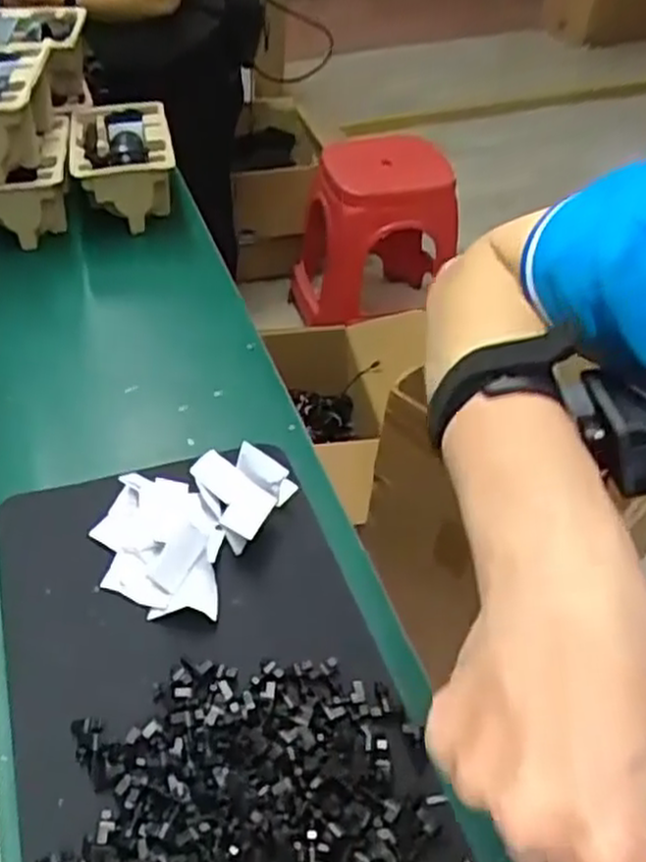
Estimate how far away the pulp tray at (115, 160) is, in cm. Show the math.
Opposite edges: (133, 103), (133, 235)
Real span ≈ 19.8 cm
Span in pixels = 235 - 103 = 132 px
Focal length ≈ 760 px
Distance = focal length · real span / span in pixels = 760 · 19.8 / 132 = 114.0 cm
